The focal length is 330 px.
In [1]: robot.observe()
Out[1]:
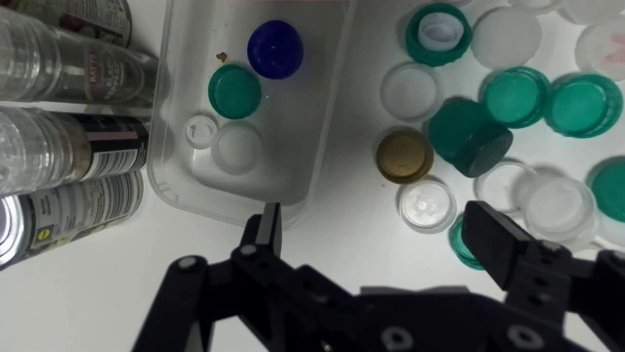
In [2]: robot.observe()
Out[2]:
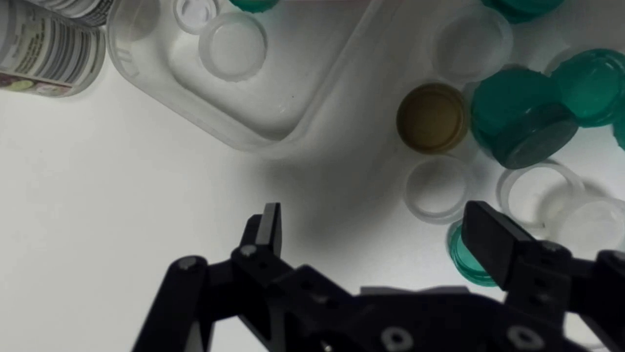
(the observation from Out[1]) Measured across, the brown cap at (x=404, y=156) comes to 4.0 cm.
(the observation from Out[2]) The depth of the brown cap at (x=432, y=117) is 19.3 cm.
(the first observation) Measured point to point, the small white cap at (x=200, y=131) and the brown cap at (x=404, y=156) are 15.8 cm apart.
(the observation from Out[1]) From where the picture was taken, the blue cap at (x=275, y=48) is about 24.4 cm away.
